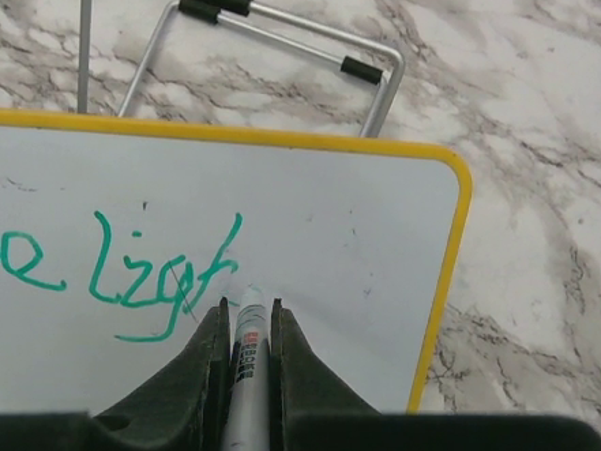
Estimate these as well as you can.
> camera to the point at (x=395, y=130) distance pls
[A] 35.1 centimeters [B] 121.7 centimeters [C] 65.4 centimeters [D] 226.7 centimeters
[A]
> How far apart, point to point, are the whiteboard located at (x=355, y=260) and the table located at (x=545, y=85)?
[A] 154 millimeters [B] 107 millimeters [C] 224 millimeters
[C]
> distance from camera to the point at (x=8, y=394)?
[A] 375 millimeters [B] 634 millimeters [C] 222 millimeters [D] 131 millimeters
[C]
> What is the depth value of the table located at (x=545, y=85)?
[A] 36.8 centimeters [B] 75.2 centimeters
[A]
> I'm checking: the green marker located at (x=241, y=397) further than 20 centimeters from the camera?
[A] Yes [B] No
[B]
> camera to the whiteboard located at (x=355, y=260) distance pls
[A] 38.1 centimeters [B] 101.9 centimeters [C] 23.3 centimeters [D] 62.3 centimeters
[C]
